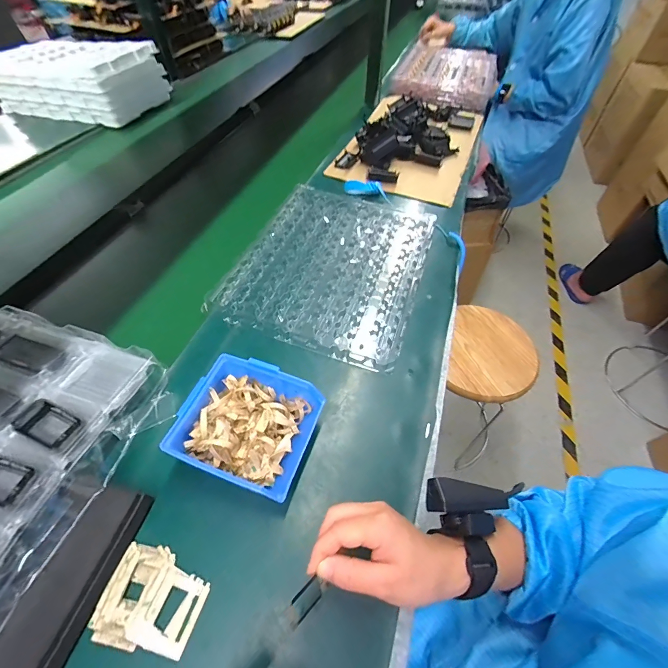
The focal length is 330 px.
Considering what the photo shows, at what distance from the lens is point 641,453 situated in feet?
3.920

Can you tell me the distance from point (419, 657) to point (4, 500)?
44.3cm

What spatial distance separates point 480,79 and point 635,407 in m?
1.322

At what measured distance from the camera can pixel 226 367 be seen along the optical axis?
40.1 cm

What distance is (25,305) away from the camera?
1.847 feet

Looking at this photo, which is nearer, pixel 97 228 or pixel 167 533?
pixel 167 533

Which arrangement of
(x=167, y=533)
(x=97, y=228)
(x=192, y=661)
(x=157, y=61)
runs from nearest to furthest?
(x=192, y=661) < (x=167, y=533) < (x=97, y=228) < (x=157, y=61)

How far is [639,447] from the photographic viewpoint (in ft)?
3.970

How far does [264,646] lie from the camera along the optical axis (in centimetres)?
30.2

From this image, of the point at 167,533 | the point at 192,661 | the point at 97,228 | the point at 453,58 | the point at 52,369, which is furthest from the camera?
the point at 453,58

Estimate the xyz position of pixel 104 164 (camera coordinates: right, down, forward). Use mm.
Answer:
(-643, -474, 937)

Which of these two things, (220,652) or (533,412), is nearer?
(220,652)

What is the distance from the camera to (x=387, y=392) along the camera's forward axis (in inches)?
17.62

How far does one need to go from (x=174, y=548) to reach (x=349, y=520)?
0.188 m

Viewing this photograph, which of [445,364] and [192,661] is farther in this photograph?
[445,364]

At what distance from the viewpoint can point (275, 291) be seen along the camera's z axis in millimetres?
538

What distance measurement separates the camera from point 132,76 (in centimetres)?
92.0

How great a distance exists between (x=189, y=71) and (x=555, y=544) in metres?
1.621

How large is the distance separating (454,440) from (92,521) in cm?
109.2

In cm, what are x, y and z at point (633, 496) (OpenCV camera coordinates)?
(24.8, 13.5, 27.8)

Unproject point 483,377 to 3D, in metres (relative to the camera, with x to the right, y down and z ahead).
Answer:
(0.359, 0.105, 0.805)

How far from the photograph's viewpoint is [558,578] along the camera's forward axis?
289mm

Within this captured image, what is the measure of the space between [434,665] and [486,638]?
66mm
